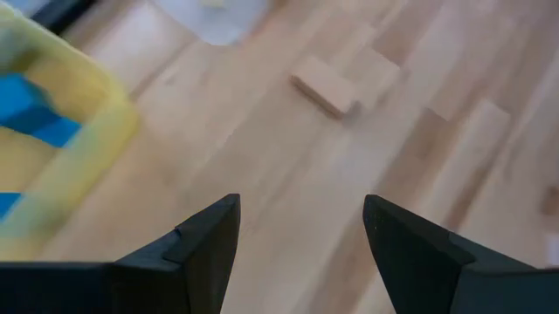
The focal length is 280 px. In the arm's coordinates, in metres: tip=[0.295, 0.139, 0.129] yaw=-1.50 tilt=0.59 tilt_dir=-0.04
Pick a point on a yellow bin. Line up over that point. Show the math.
Yellow bin: pixel (109, 121)
Where the gripper would land: (281, 219)
Offset right in the picture ≈ -0.128 m
Offset up in the picture ≈ 0.068 m
Picture right, in the arm's axes = (cos(yaw), sin(yaw)) = (cos(-1.50), sin(-1.50)) = (0.071, -0.997)
Picture up, in the arm's axes = (-sin(yaw), cos(yaw)) = (0.997, 0.071)
Move = offset right * picture right + offset up * picture up = -0.128 * (0.071, -0.997) + 0.068 * (0.997, 0.071) = (0.059, 0.132) m
Goal = tip + move = (0.295, 0.139) + (0.059, 0.132) = (0.354, 0.271) m
Length of the move = sqrt(0.059^2 + 0.132^2) = 0.145 m
Lined up before the move (within 0.02 m)? 0.145 >= 0.02, so no
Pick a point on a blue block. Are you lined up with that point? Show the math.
Blue block: pixel (28, 114)
Where the gripper would land: (281, 219)
Offset right in the picture ≈ -0.193 m
Offset up in the picture ≈ 0.076 m
Picture right, in the arm's axes = (cos(yaw), sin(yaw)) = (cos(-1.50), sin(-1.50)) = (0.071, -0.997)
Picture up, in the arm's axes = (-sin(yaw), cos(yaw)) = (0.997, 0.071)
Move = offset right * picture right + offset up * picture up = -0.193 * (0.071, -0.997) + 0.076 * (0.997, 0.071) = (0.062, 0.198) m
Goal = tip + move = (0.295, 0.139) + (0.062, 0.198) = (0.357, 0.337) m
Length of the move = sqrt(0.062^2 + 0.198^2) = 0.207 m
Lined up (within 0.02 m)? 0.207 >= 0.02, so no
